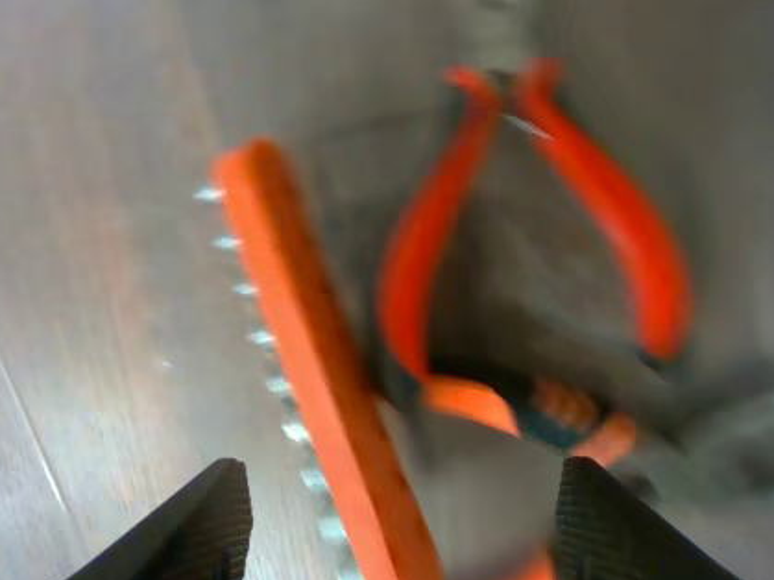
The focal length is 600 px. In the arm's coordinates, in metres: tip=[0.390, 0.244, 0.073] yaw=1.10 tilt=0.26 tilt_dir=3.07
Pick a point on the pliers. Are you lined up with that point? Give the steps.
Pliers: pixel (549, 410)
Where the gripper would land: (418, 363)
Gap right in the picture ≈ 0.034 m
Gap up in the picture ≈ -0.012 m
Picture right, in the arm's axes = (cos(yaw), sin(yaw)) = (cos(1.10), sin(1.10)) = (0.454, 0.891)
Picture up, in the arm's axes = (-sin(yaw), cos(yaw)) = (-0.891, 0.454)
Move = gap right * picture right + gap up * picture up = 0.034 * (0.454, 0.891) + (-0.012) * (-0.891, 0.454) = (0.026, 0.025) m
Goal = tip + move = (0.390, 0.244) + (0.026, 0.025) = (0.416, 0.269) m
Length of the move = sqrt(0.026^2 + 0.025^2) = 0.036 m
Lined up (within 0.02 m)? 0.036 >= 0.02, so no
